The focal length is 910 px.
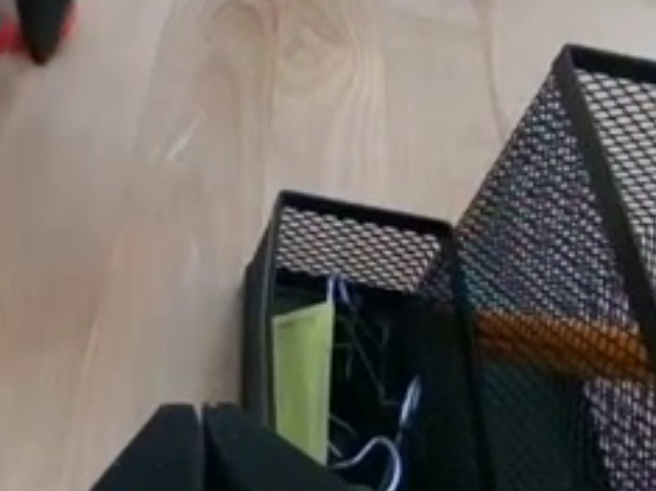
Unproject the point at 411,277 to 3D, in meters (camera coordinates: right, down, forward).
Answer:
(0.023, 0.010, 0.282)

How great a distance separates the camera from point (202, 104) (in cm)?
33.9

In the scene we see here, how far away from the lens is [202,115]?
33.5cm

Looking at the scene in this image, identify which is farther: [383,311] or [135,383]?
[383,311]

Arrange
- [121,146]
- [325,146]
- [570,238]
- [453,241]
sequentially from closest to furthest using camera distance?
[570,238] < [453,241] < [121,146] < [325,146]

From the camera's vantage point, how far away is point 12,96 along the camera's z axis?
1.012 feet

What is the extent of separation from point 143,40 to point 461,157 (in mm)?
131

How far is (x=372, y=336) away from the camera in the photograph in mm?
276

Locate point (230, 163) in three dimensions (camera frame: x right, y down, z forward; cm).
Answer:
(-3.5, -2.9, 32.1)

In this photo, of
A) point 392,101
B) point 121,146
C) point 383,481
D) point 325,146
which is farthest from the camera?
point 392,101

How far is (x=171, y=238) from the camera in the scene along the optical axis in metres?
0.29

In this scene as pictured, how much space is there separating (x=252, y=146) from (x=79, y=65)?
72 millimetres

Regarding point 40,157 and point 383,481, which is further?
point 40,157

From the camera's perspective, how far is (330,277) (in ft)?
0.92

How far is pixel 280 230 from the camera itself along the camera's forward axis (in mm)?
270

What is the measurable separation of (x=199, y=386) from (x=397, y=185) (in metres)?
0.12

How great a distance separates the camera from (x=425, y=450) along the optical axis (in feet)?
0.82

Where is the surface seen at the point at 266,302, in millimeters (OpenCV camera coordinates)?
(-17, 15, 243)

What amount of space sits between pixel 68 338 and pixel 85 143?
85 mm

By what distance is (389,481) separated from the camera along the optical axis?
241mm

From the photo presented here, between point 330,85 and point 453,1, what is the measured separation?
0.11m

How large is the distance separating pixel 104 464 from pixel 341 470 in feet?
0.20
